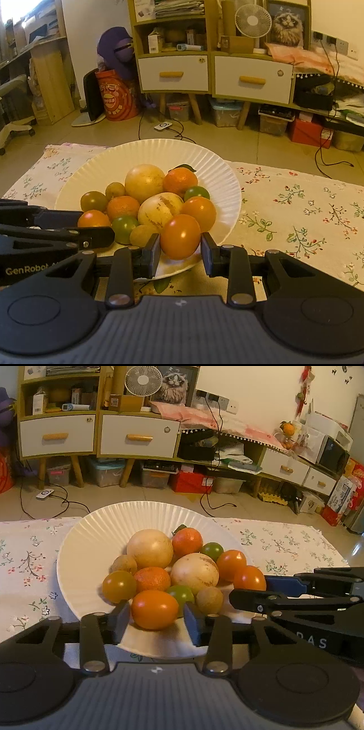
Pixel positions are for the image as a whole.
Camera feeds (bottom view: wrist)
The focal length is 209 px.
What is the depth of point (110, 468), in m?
0.956
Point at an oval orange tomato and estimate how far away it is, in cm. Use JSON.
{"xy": [155, 610], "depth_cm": 14.6}
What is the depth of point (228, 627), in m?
0.087
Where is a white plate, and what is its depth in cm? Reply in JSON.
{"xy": [84, 540], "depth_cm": 21.4}
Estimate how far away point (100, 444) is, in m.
0.832
